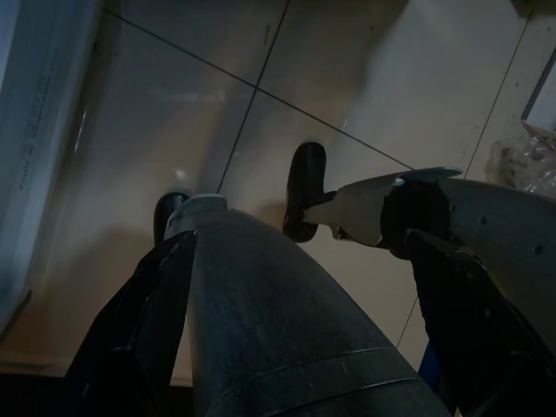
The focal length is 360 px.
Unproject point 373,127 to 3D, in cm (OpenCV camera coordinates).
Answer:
(18.5, -16.0, 71.4)

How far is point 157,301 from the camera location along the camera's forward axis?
0.260ft

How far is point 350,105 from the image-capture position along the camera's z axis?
26.85 inches

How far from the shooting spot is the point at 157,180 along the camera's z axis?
56.8cm

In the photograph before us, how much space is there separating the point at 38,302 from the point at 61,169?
0.21 meters

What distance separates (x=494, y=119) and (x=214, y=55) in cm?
66.1

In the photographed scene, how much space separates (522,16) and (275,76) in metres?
0.62

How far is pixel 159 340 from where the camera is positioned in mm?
80

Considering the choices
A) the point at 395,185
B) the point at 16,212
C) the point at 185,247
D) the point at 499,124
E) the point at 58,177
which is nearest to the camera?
the point at 185,247

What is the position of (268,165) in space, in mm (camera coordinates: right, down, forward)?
(-26, -74, 634)

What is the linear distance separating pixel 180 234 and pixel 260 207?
1.753 feet

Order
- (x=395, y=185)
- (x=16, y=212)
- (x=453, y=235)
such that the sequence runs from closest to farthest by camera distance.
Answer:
(x=453, y=235), (x=395, y=185), (x=16, y=212)

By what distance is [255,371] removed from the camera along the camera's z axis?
0.10m

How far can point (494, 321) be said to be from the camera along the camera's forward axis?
73 millimetres

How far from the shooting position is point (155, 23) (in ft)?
1.73

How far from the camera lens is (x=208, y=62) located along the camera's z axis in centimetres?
56.6

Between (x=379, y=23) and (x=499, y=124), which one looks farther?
(x=499, y=124)

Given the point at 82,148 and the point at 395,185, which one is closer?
the point at 395,185

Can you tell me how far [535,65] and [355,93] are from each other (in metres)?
0.49

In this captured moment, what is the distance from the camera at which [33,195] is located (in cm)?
45.6

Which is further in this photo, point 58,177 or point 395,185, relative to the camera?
point 58,177

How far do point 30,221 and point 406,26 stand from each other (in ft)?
2.41

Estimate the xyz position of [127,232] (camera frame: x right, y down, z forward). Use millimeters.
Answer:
(-252, 42, 572)
